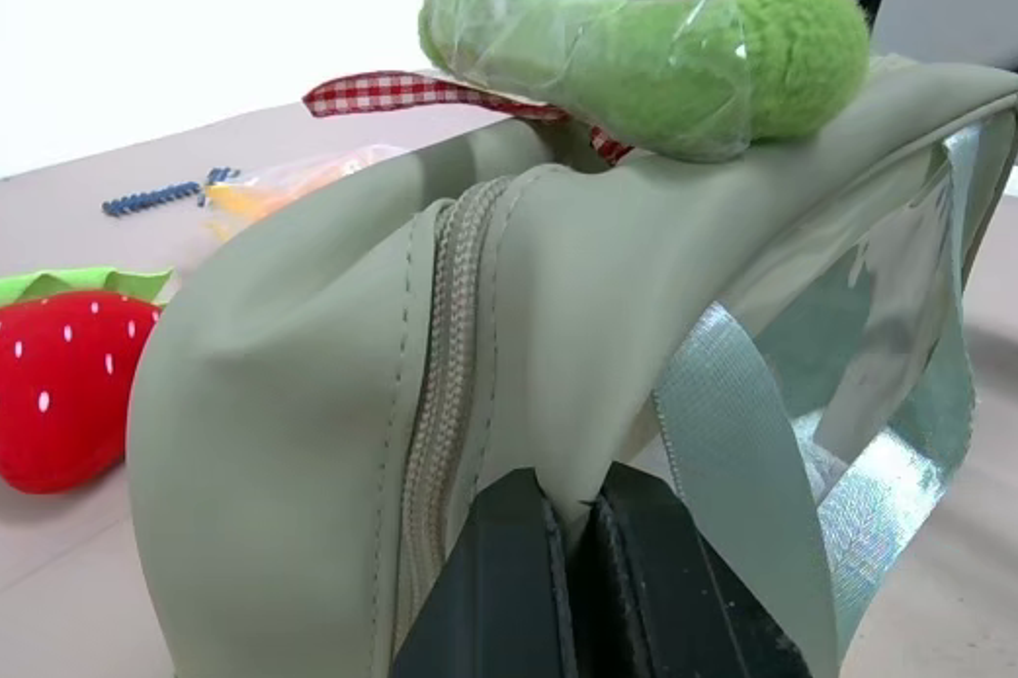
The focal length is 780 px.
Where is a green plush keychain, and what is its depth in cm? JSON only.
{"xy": [700, 75], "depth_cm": 10.7}
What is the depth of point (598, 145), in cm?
13.2
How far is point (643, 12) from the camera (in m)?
0.109
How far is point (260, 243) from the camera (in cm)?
12.7
